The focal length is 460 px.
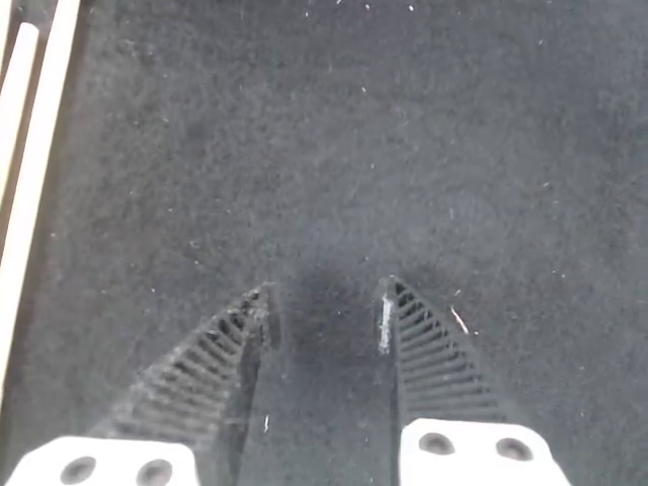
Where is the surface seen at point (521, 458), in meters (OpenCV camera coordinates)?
(0.031, 0.035, 0.076)

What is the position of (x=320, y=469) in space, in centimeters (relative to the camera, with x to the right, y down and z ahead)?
(-0.4, 6.6, 13.4)

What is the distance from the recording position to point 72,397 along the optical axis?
0.132m

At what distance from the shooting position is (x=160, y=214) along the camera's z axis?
136 millimetres

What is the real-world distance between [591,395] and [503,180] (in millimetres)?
71

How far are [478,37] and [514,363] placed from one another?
4.02 inches

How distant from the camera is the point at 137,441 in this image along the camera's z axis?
75 millimetres

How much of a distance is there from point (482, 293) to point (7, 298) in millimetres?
140

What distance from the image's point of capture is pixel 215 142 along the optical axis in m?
0.138

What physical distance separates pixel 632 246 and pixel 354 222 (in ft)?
0.287

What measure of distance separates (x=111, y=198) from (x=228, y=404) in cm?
8.0

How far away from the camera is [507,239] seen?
0.141 meters

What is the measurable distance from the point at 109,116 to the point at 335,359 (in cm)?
9.9

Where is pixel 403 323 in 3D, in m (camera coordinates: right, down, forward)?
(0.016, 0.019, 0.110)

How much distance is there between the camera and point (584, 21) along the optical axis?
0.147m

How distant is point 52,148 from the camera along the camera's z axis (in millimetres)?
136

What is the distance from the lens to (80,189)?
0.135 meters

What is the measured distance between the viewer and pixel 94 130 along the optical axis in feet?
0.448
